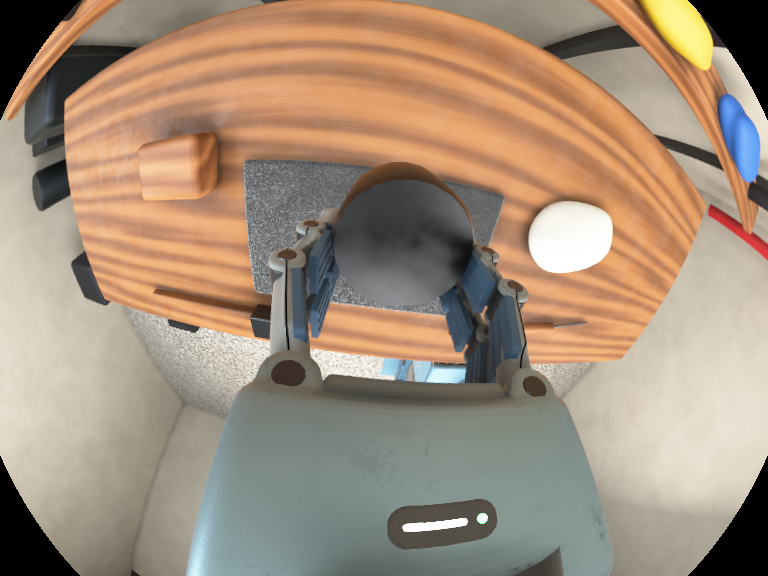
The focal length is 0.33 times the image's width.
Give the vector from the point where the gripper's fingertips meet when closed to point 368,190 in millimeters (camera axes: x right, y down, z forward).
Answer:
(-13, -27, -49)

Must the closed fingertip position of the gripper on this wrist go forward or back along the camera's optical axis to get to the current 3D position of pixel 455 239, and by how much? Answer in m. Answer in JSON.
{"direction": "back", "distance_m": 0.037}

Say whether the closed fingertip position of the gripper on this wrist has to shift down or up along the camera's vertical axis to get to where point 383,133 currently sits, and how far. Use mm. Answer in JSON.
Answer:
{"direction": "up", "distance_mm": 176}

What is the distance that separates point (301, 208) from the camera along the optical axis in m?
0.313

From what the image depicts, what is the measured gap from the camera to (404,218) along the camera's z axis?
106 millimetres

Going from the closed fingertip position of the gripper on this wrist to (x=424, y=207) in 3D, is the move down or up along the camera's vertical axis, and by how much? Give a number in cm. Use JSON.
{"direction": "up", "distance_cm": 2.1}

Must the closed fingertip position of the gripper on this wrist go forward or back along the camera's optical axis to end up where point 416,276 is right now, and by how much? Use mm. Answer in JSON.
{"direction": "back", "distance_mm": 25}

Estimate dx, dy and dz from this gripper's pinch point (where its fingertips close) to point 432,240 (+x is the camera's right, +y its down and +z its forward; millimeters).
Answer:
(16, -8, -36)

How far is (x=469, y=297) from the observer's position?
0.119 metres

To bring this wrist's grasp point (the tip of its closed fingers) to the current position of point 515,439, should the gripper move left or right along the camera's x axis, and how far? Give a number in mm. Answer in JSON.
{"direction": "right", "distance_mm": 21}

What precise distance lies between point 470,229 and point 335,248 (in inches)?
2.47

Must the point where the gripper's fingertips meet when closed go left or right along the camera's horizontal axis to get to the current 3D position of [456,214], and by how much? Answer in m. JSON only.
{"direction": "right", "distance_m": 0.026}

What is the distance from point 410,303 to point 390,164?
0.252ft

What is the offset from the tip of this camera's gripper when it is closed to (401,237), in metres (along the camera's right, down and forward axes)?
(0.002, -0.009, -0.037)

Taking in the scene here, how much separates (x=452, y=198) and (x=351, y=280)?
0.203ft

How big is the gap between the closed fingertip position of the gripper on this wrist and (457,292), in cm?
4.2

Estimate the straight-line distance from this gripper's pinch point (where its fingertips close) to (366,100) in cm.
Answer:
23.4

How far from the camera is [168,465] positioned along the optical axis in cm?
161.4

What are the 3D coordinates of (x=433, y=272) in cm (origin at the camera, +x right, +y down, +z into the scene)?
(2.4, -0.8, 12.2)

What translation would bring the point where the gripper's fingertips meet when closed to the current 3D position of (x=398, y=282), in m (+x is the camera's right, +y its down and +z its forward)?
(0.001, 0.011, -0.023)
